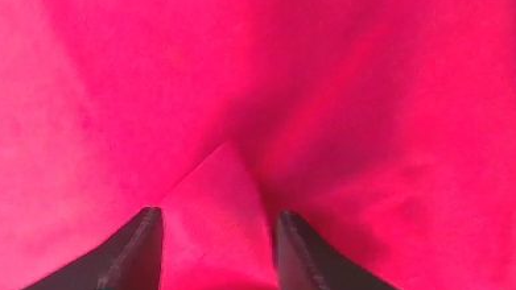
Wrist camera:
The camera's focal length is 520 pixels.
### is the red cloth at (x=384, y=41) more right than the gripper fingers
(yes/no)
Yes

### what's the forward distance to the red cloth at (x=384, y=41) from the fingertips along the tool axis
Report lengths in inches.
1.2 inches

